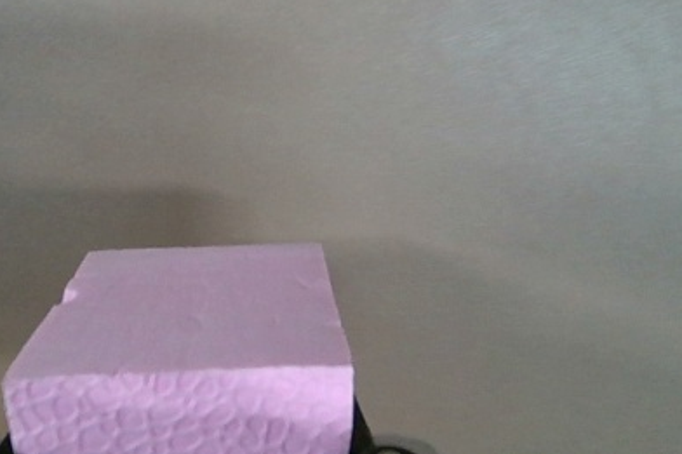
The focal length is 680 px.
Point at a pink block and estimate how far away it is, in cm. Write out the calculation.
Position in the image: (180, 397)
Endpoints: (6, 403), (352, 403)
Size in the image = 352 − 6 = 346 px
Real size ≈ 5.6 cm
Distance from the camera = focal length × real size / size in the image = 680 × 5.6 / 346 = 11.0 cm
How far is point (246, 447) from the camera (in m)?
0.110
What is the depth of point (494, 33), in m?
0.217
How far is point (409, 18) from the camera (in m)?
0.218
